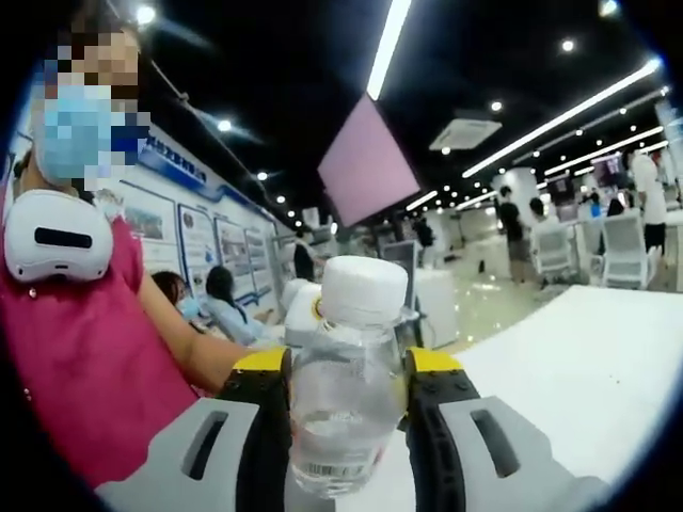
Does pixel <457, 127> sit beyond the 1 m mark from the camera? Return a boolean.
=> true
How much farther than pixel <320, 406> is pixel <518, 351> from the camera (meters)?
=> 0.41
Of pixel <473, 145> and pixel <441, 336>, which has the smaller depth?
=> pixel <441, 336>
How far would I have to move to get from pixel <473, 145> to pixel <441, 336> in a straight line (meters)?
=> 3.01
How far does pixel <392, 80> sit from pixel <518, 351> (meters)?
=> 2.61
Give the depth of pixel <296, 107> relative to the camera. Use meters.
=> 2.13
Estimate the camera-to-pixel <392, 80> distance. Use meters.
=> 1.92
